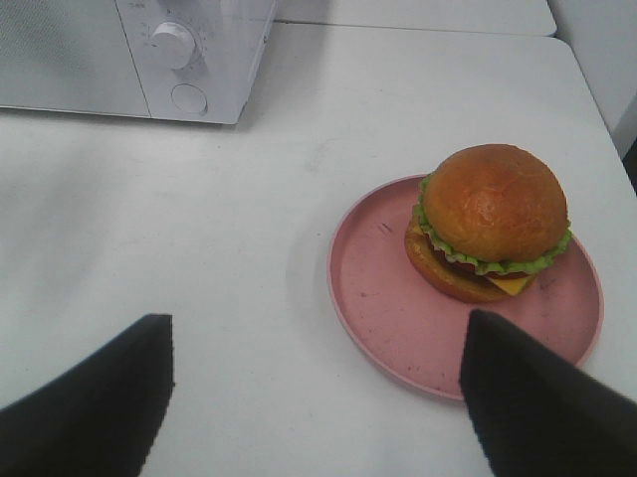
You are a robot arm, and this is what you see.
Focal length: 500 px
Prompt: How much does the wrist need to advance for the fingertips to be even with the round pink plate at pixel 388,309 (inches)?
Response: Close to 9.5 inches.

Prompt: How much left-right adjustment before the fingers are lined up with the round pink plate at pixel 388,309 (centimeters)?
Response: That's 6.1 centimeters right.

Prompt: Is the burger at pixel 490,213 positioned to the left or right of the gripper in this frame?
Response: Confirmed: right.

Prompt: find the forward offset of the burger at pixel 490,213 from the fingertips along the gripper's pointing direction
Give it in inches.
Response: Looks like 8.7 inches.

